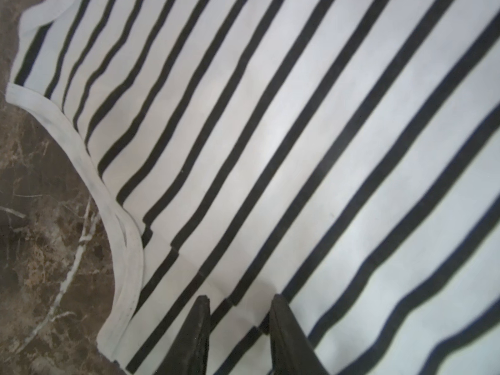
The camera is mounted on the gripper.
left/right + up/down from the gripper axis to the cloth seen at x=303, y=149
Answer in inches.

Shift 1.1 inches to the right and 2.4 inches up.

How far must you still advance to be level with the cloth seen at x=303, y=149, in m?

Close to 0.027 meters.

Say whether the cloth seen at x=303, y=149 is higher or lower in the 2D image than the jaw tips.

The cloth seen at x=303, y=149 is higher in the 2D image.

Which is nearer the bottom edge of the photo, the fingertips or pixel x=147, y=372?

Pixel x=147, y=372 is nearer the bottom of the photo than the fingertips.

